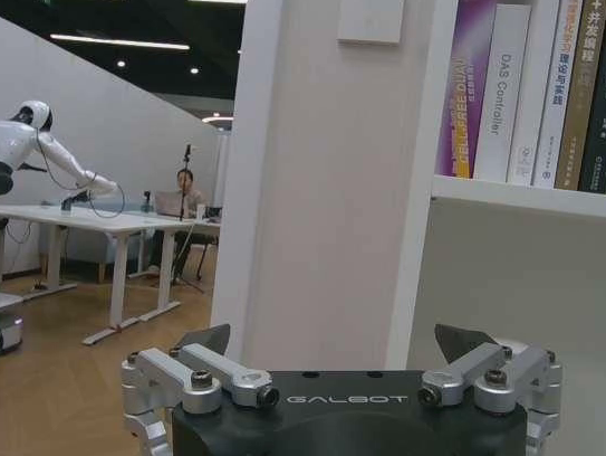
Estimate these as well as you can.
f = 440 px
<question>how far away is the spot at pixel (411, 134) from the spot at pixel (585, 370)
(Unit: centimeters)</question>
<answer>39.5 cm</answer>
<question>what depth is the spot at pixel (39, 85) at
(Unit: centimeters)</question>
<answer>389.5 cm</answer>
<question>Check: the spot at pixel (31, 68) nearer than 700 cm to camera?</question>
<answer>yes</answer>
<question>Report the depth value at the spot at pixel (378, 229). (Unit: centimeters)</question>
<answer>62.1 cm</answer>
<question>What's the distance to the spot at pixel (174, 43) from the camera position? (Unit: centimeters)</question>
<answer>621.5 cm</answer>
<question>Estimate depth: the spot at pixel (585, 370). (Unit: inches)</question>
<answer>22.6 in</answer>
